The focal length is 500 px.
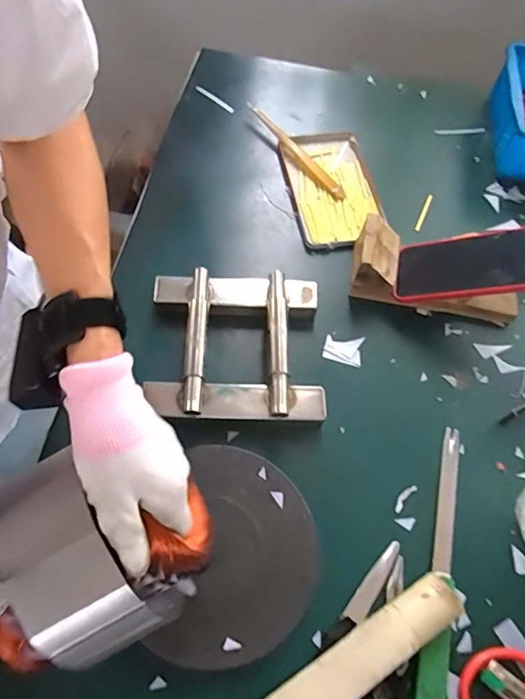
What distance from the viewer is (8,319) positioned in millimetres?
411

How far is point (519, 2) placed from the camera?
43.66 inches

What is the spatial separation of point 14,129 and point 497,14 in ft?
4.135

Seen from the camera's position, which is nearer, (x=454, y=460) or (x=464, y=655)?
(x=464, y=655)

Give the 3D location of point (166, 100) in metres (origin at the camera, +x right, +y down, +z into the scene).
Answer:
(-0.221, -0.571, 1.131)

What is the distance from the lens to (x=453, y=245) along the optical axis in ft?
1.994

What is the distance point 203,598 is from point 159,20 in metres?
1.140

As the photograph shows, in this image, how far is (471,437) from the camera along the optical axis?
572mm

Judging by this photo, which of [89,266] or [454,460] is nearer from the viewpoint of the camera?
[89,266]

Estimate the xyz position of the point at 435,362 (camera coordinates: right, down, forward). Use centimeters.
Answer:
(20.3, 1.5, 60.7)

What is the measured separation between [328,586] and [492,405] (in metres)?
0.279

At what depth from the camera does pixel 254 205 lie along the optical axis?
689mm

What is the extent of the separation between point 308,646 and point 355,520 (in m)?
0.123

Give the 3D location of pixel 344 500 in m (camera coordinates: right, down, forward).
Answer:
(0.083, 0.156, 0.527)

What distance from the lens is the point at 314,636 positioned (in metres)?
0.466

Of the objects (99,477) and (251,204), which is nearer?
(99,477)

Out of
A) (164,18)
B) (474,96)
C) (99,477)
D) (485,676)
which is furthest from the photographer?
(164,18)

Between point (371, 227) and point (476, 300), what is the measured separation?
6.17 inches

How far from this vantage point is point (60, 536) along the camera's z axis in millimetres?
345

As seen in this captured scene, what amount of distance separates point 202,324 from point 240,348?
0.061m

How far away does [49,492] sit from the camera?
1.153 ft

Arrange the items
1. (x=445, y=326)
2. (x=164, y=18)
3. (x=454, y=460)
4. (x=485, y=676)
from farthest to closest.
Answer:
(x=164, y=18), (x=445, y=326), (x=454, y=460), (x=485, y=676)

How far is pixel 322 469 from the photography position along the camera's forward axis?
1.770 feet
